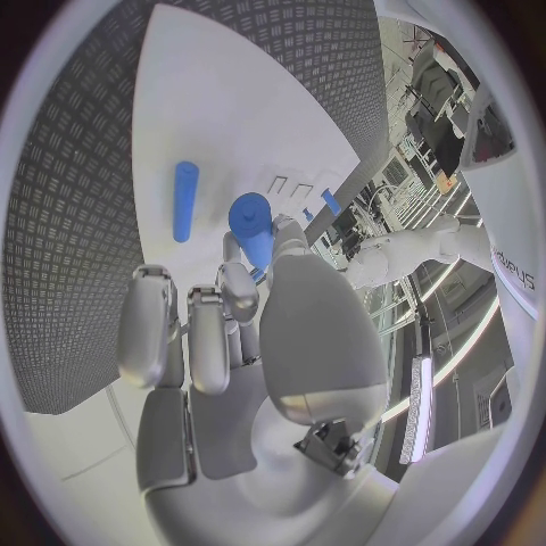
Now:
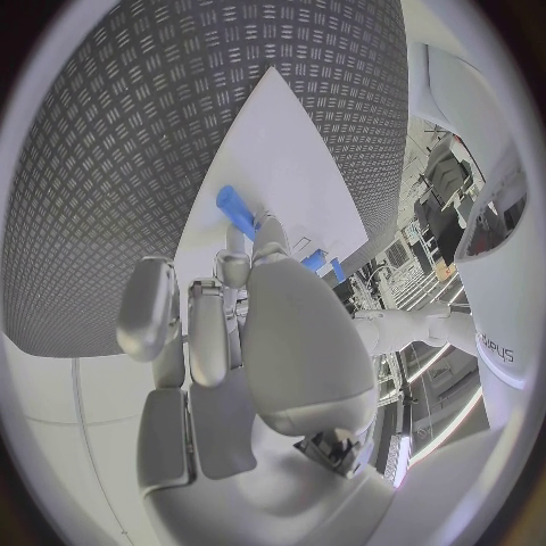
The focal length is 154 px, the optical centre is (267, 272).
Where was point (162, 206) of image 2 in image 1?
[112, 216]
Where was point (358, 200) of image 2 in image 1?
[339, 119]
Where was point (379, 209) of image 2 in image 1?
[366, 126]
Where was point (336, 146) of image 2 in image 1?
[290, 58]
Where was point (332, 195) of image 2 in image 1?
[303, 119]
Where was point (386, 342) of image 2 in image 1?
[396, 268]
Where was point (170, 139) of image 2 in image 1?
[88, 150]
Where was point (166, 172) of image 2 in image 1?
[100, 183]
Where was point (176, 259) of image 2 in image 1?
[150, 257]
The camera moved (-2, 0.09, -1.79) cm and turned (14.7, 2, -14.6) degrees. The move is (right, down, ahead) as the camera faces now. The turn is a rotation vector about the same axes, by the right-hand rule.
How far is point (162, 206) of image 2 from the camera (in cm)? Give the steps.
In image 1: (112, 216)
Lens distortion: too large to triangulate
Depth by eye: about 8.8 cm
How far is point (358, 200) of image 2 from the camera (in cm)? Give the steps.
In image 1: (339, 119)
Lens distortion: too large to triangulate
Depth by eye: about 17.8 cm
